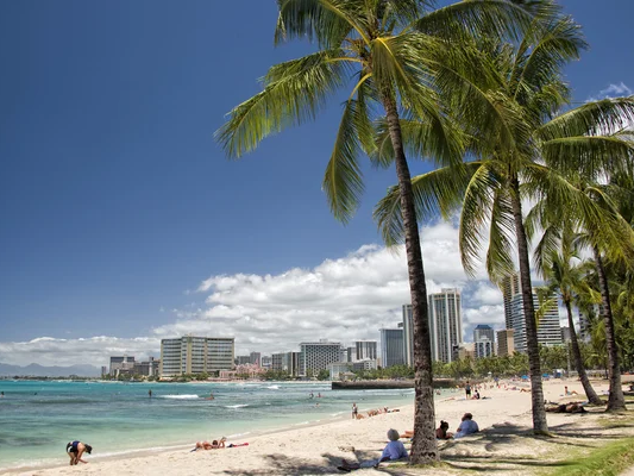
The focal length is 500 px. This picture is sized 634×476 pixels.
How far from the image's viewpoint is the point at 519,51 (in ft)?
35.8

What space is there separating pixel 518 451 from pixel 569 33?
7.77 metres

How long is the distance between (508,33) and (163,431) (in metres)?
25.4

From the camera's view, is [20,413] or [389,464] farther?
[20,413]

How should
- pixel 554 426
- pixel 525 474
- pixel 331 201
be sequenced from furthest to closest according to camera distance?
1. pixel 554 426
2. pixel 331 201
3. pixel 525 474

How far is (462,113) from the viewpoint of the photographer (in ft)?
26.1

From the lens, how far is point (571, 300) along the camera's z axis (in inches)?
847

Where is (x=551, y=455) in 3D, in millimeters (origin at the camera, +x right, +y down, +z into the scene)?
(3655, 3388, 7925)

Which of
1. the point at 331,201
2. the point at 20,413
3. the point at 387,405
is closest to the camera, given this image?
the point at 331,201

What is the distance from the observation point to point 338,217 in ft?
33.0

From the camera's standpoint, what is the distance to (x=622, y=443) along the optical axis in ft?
28.0

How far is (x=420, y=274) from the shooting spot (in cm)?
759

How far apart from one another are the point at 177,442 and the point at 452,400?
34245mm

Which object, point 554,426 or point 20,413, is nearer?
point 554,426

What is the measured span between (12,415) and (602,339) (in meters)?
43.9

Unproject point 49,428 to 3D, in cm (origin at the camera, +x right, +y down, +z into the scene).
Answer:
(-1515, 1080, 2809)

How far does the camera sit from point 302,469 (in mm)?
10863

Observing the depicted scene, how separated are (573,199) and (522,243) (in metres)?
2.38

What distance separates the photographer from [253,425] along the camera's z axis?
29440 millimetres

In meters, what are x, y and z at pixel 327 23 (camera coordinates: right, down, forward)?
(0.16, -3.33, 7.79)

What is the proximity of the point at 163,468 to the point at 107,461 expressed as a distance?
379 cm

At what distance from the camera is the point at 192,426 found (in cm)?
2908

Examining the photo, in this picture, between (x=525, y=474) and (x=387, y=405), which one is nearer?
(x=525, y=474)
